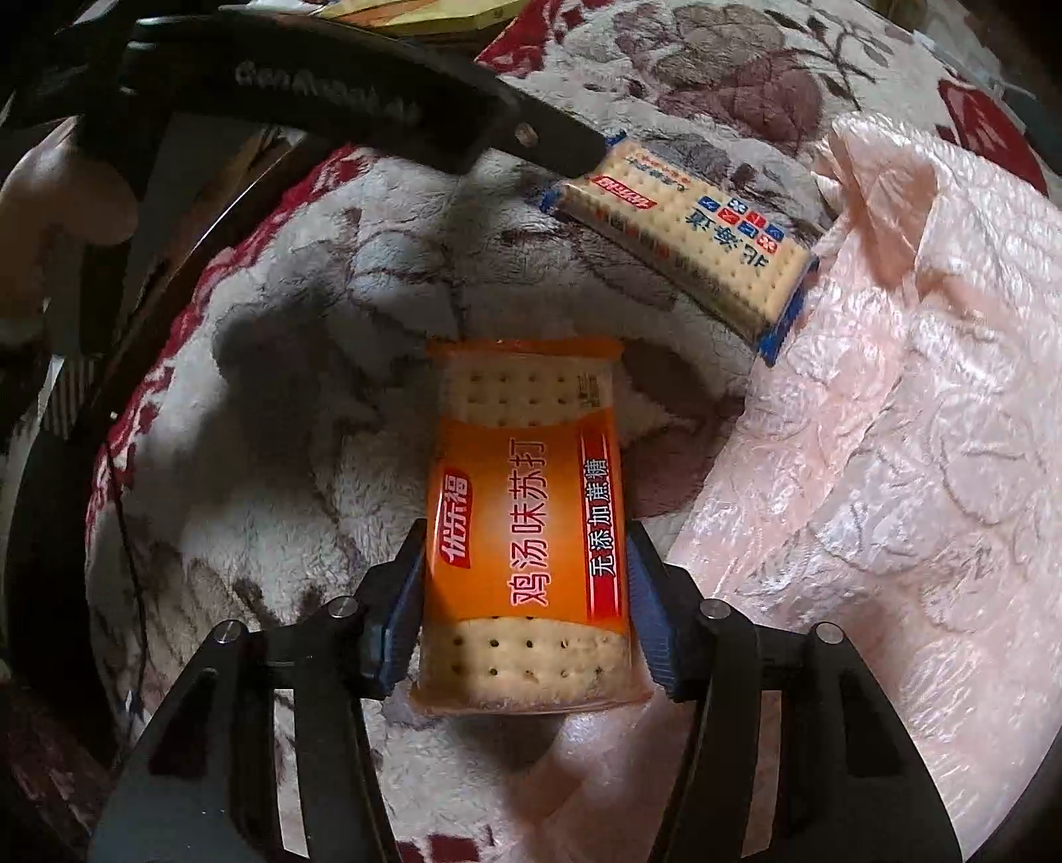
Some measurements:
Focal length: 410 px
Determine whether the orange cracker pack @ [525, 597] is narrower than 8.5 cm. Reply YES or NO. YES
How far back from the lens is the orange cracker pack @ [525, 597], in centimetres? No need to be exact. 10 cm from the camera.
